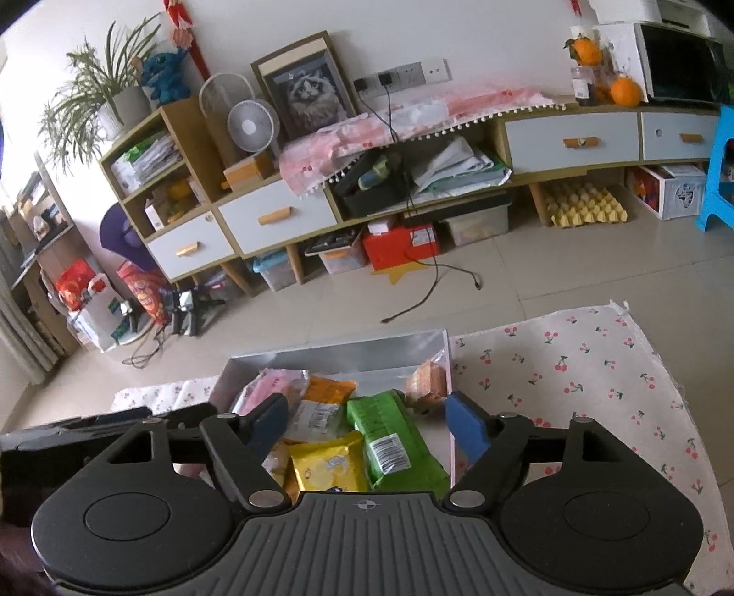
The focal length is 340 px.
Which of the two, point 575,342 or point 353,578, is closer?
point 353,578

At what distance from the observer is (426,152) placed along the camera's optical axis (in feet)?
3.145

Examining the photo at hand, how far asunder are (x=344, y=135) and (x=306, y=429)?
86.2 cm

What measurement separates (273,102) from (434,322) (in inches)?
35.48

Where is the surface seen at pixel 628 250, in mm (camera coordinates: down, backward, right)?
(-193, -777, 762)

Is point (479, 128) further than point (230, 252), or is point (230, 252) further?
point (230, 252)

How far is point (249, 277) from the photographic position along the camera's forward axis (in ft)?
4.138

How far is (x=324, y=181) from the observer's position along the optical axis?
922 mm

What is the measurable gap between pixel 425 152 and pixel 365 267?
1.410 feet

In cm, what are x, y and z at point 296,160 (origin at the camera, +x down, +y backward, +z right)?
(-45.6, -91.4, -21.0)

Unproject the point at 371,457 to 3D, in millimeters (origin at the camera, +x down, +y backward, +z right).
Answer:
(102, -233, 2)

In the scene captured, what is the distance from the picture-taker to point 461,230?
3.347 ft

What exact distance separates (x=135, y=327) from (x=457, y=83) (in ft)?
5.791

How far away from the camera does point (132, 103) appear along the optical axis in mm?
835

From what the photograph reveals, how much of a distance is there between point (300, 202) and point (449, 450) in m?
0.888

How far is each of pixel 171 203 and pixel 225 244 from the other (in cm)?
32.7

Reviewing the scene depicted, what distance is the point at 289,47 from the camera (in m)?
0.851

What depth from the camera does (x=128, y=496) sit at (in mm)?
47

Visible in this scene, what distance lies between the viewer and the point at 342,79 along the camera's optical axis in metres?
0.928

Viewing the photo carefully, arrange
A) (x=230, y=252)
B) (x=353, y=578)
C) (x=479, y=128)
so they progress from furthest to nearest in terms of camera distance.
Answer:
(x=230, y=252) > (x=479, y=128) > (x=353, y=578)

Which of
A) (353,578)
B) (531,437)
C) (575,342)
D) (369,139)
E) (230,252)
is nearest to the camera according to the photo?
(353,578)

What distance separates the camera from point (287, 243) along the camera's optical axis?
1079mm

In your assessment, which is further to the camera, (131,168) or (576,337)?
(131,168)
